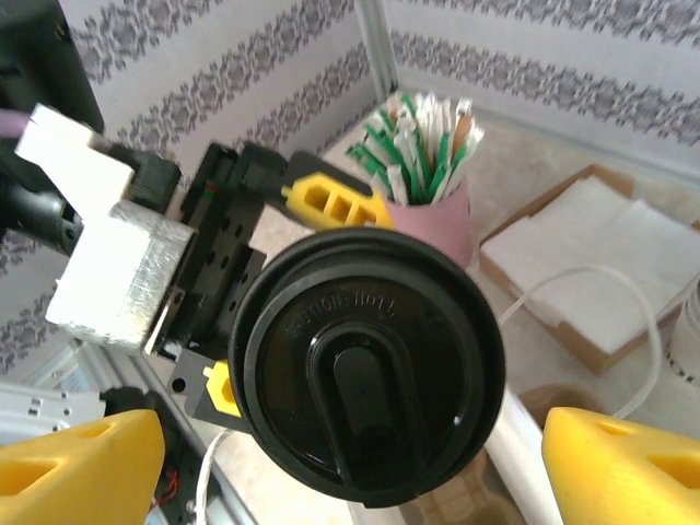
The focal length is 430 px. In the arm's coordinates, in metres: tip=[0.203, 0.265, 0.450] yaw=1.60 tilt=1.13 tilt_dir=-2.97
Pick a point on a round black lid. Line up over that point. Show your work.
Round black lid: pixel (368, 371)
Where the gripper would land: (392, 473)
Gap right in the picture ≈ -0.001 m
Gap up in the picture ≈ 0.023 m
Picture right, in the arm's axes = (cos(yaw), sin(yaw)) = (cos(1.60), sin(1.60)) = (-0.029, 1.000)
Picture up, in the arm's axes = (-sin(yaw), cos(yaw)) = (-1.000, -0.029)
Move = gap right × picture right + gap up × picture up = -0.001 × (-0.029, 1.000) + 0.023 × (-1.000, -0.029) = (-0.023, -0.002) m
Target = tip + move = (0.203, 0.265) + (-0.023, -0.002) = (0.180, 0.263) m
Length of the move = √((-0.023)² + (-0.002)²) = 0.023 m
Lined up already (within 0.02 m)? 0.023 ≥ 0.02, so no
